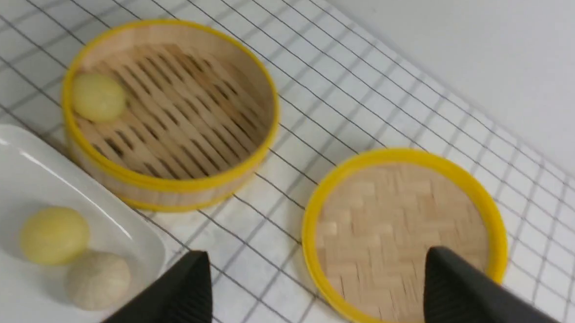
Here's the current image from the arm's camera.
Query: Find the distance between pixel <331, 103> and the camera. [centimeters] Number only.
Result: 62.4
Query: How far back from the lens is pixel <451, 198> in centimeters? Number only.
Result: 51.4
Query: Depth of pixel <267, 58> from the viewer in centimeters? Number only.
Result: 63.5
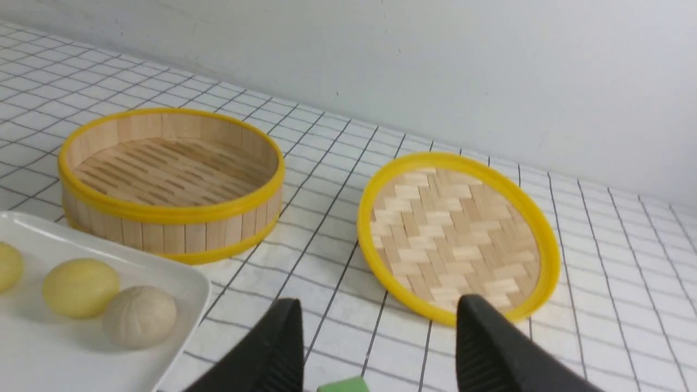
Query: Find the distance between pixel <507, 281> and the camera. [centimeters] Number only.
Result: 51.8
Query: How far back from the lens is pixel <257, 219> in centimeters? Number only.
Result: 50.3
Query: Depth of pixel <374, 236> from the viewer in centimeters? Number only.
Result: 52.1
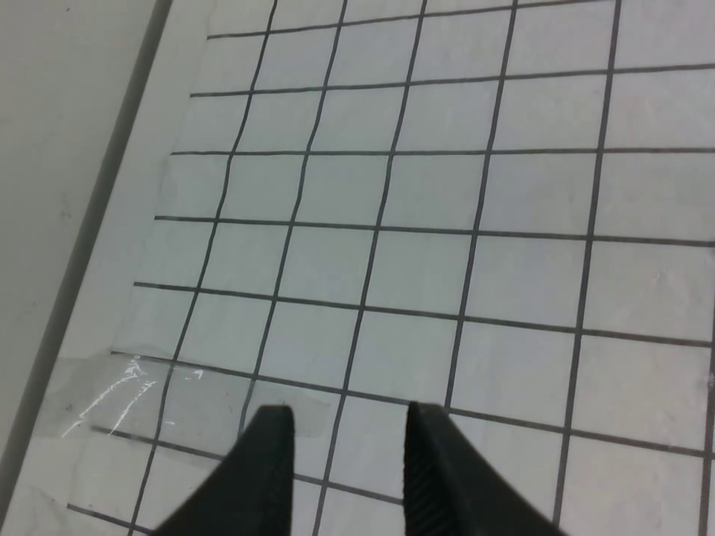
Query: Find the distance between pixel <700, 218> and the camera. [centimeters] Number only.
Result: 28.6
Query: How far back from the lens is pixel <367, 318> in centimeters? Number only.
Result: 32.1
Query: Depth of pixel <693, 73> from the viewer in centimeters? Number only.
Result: 30.9
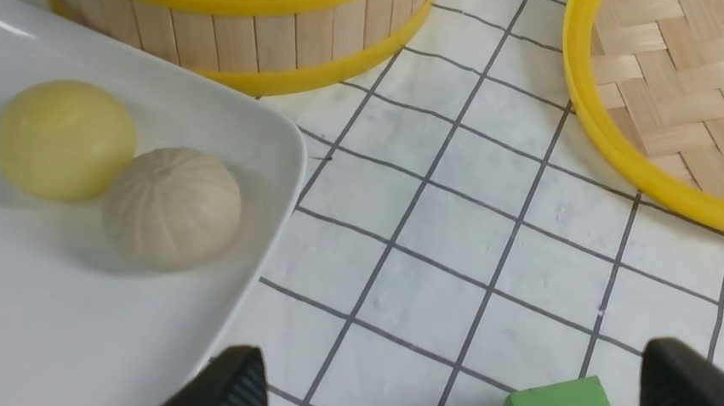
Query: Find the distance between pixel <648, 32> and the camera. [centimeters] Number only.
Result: 39.8
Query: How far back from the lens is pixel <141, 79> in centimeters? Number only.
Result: 37.8
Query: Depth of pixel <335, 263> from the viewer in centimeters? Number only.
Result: 33.8
